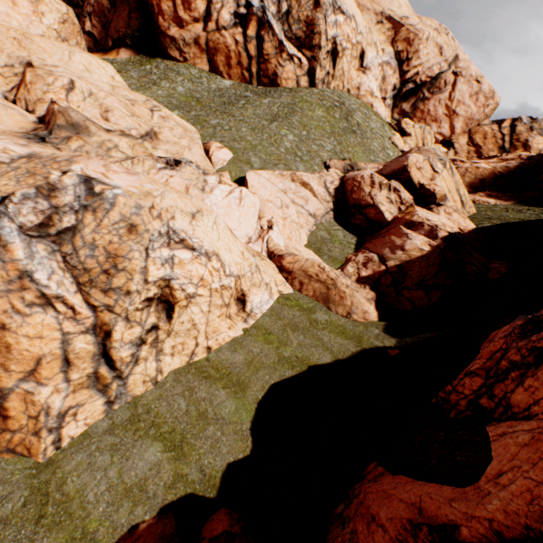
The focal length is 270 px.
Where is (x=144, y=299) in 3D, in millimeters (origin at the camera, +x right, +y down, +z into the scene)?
(-4686, 1050, 10031)

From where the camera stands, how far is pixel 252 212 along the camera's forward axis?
59.9 feet

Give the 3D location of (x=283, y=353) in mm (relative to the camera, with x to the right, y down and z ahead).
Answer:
(611, 4066, 13484)

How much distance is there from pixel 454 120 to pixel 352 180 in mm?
51610

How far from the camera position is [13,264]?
8.24 metres

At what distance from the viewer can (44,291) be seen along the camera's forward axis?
862 cm

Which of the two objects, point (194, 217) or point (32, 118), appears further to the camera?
point (32, 118)

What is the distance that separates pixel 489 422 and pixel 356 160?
106 feet

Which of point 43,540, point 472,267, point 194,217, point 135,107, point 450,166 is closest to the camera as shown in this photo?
point 43,540

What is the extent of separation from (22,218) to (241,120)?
92.9ft

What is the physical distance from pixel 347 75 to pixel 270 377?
52746 mm

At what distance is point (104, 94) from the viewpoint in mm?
20984

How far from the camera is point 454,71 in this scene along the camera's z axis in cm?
5409

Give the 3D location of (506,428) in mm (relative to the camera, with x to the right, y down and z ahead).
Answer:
(6248, 4191, 7230)

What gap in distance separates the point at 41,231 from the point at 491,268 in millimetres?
23449

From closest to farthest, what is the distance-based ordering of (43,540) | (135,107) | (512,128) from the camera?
(43,540) < (135,107) < (512,128)

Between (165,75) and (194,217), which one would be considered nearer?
(194,217)

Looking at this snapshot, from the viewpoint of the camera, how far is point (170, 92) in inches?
1361

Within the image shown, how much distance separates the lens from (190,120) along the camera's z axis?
30094 millimetres

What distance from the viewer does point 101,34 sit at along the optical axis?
41.8 meters

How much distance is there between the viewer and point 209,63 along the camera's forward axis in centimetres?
3919

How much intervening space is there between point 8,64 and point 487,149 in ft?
241

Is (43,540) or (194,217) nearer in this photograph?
(43,540)
